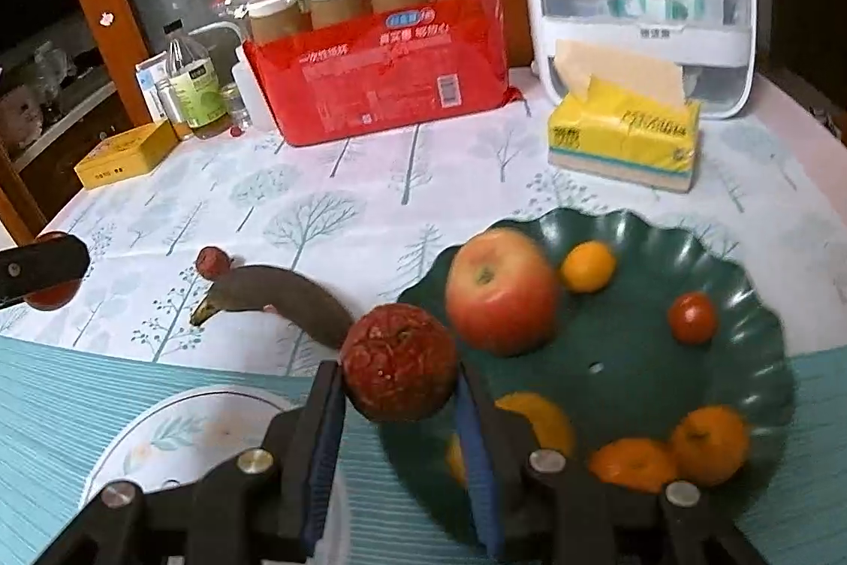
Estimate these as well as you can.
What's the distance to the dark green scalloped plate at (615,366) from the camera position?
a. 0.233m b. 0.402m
a.
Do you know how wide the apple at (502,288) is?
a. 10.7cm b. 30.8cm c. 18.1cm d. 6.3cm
d.
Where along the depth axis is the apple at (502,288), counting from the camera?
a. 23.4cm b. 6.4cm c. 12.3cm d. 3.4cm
a.
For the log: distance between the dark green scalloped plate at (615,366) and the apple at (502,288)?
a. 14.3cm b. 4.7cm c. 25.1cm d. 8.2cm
d.
